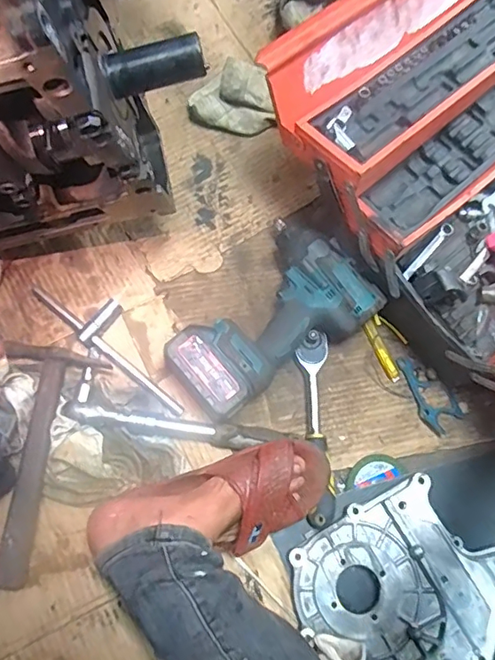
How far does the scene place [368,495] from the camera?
0.632 m

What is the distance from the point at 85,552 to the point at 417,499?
392 mm

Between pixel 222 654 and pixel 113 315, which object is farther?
pixel 113 315

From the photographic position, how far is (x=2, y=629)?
55.1cm

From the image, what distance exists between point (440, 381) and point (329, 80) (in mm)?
415

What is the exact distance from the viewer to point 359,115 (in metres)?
0.601

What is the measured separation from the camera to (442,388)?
2.329 ft

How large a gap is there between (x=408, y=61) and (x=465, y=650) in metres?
0.675

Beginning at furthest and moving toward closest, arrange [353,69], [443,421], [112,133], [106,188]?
[443,421] > [353,69] > [106,188] > [112,133]

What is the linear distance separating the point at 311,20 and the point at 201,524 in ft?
1.808

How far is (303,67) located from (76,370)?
44.5 centimetres

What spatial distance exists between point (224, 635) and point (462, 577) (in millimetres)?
299

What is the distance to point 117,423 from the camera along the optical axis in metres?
0.618

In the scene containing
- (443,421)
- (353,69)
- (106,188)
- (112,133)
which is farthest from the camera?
(443,421)

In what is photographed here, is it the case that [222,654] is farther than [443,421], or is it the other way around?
[443,421]

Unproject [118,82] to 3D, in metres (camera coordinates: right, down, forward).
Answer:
(-0.108, -0.208, 0.434)

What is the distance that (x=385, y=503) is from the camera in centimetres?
62.2

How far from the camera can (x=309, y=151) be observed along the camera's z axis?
0.592 m

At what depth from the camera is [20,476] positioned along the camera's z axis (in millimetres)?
573

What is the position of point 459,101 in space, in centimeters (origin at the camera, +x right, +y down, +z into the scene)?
(24.5, -26.3, 59.5)

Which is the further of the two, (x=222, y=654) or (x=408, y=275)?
(x=408, y=275)

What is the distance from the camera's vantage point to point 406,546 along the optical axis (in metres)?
0.603

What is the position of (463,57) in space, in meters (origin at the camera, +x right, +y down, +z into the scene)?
(0.267, -0.338, 0.640)
